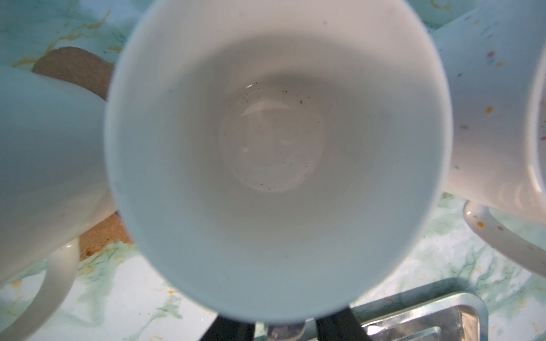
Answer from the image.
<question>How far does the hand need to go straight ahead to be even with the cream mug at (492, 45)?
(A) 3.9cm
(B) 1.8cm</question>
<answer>(B) 1.8cm</answer>
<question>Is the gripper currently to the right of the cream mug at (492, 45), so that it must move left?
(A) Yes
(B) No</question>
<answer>(B) No</answer>
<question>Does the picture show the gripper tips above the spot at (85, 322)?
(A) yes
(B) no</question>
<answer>(A) yes</answer>
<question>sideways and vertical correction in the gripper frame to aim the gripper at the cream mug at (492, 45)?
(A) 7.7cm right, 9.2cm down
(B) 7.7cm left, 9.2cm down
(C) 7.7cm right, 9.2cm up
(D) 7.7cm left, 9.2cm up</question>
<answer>(C) 7.7cm right, 9.2cm up</answer>
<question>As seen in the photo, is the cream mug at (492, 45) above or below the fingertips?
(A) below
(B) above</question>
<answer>(B) above</answer>
